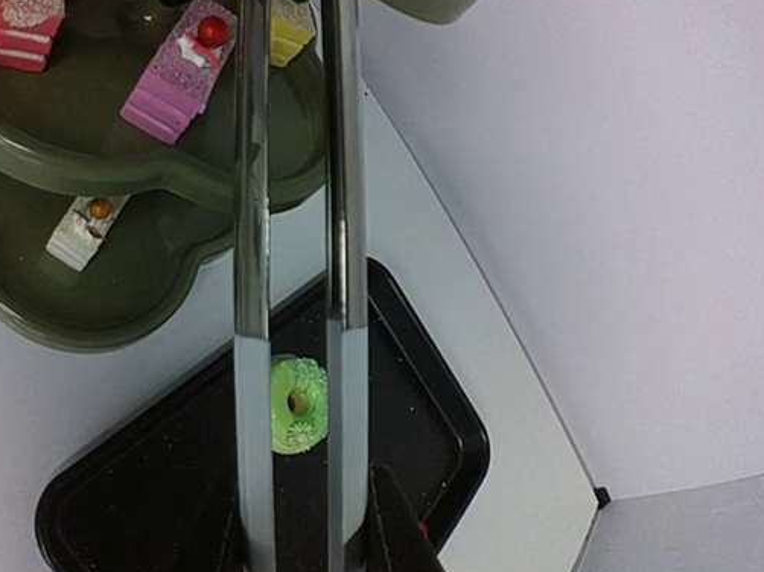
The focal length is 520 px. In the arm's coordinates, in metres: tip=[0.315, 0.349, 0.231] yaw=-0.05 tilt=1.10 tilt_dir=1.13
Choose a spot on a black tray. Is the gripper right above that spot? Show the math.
Black tray: pixel (114, 514)
Going straight down, the gripper lands at: (305, 492)
Offset right in the picture ≈ 0.031 m (measured in the arm's xy plane; from this camera angle, the point appears left of the landing spot)
Offset up in the picture ≈ -0.019 m
Picture right, in the arm's axes = (cos(yaw), sin(yaw)) = (cos(-0.05), sin(-0.05)) = (0.999, -0.050)
Picture up, in the arm's axes = (-sin(yaw), cos(yaw)) = (0.050, 0.999)
Move = offset right × picture right + offset up × picture up = 0.031 × (0.999, -0.050) + (-0.019) × (0.050, 0.999) = (0.030, -0.021) m
Target = tip + move = (0.315, 0.349) + (0.030, -0.021) = (0.345, 0.328) m
Distance to move = √(0.030² + (-0.021)²) = 0.037 m
Lined up (within 0.02 m)? 0.037 ≥ 0.02, so no
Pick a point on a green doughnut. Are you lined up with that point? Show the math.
Green doughnut: pixel (300, 426)
Going straight down, the gripper lands at: (305, 492)
Offset right in the picture ≈ 0.140 m
Offset up in the picture ≈ 0.043 m
Picture right, in the arm's axes = (cos(yaw), sin(yaw)) = (cos(-0.05), sin(-0.05)) = (0.999, -0.050)
Picture up, in the arm's axes = (-sin(yaw), cos(yaw)) = (0.050, 0.999)
Move = offset right × picture right + offset up × picture up = 0.140 × (0.999, -0.050) + 0.043 × (0.050, 0.999) = (0.142, 0.036) m
Target = tip + move = (0.315, 0.349) + (0.142, 0.036) = (0.457, 0.385) m
Distance to move = √(0.142² + 0.036²) = 0.146 m
Lined up (within 0.02 m)? 0.146 ≥ 0.02, so no
